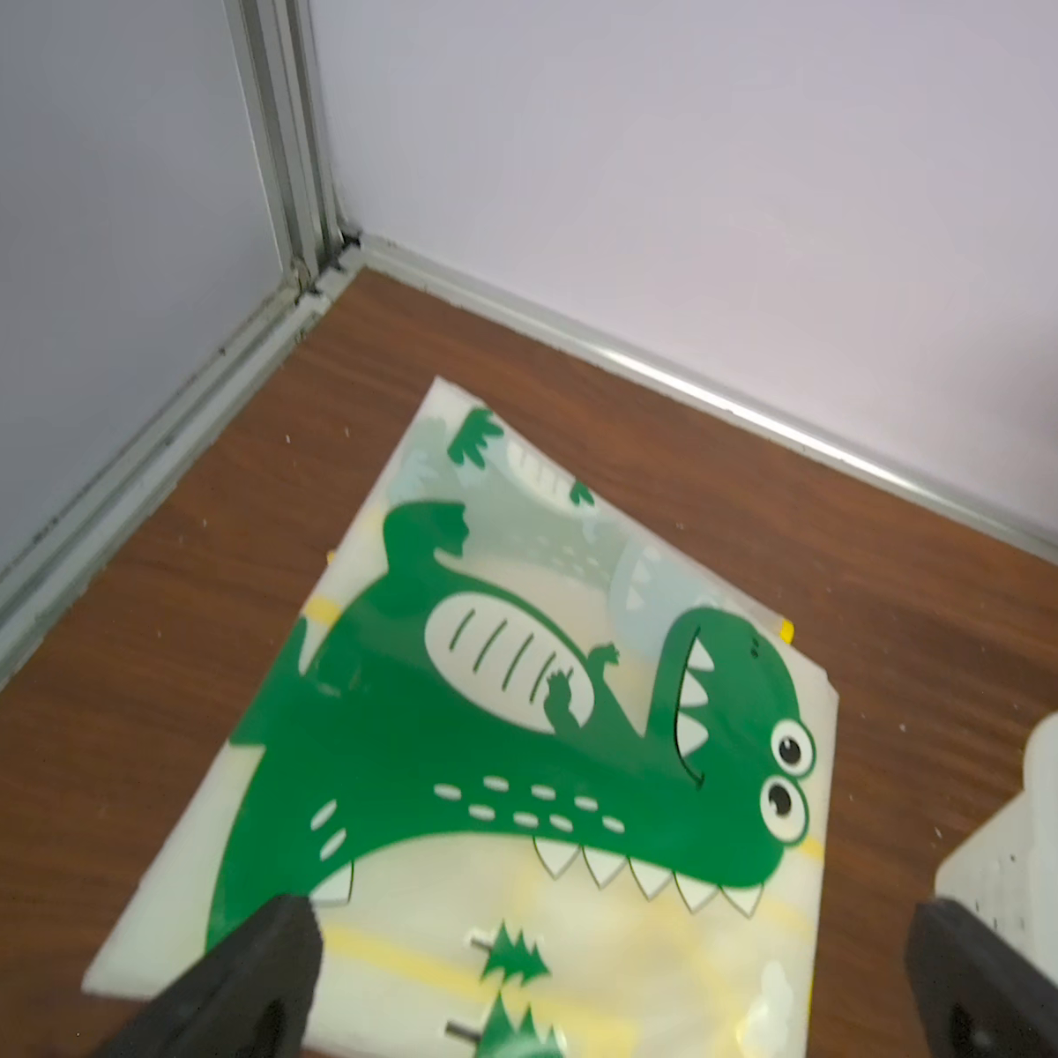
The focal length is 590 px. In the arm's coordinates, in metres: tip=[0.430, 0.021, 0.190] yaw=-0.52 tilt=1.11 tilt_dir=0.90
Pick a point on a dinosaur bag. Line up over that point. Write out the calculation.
Dinosaur bag: at (525, 762)
Where the gripper would land: (510, 967)
Gap right in the image ≈ -0.002 m
Gap up in the image ≈ 0.059 m
Image right, in the arm's axes = (cos(yaw), sin(yaw)) = (cos(-0.52), sin(-0.52)) = (0.868, -0.497)
Image up, in the arm's axes = (-sin(yaw), cos(yaw)) = (0.497, 0.868)
Move = gap right × image right + gap up × image up = -0.002 × (0.868, -0.497) + 0.059 × (0.497, 0.868) = (0.028, 0.052) m
Goal = tip + move = (0.430, 0.021) + (0.028, 0.052) = (0.458, 0.073) m
Distance to move = √(0.028² + 0.052²) = 0.059 m
Lined up already (within 0.02 m)? 0.059 ≥ 0.02, so no
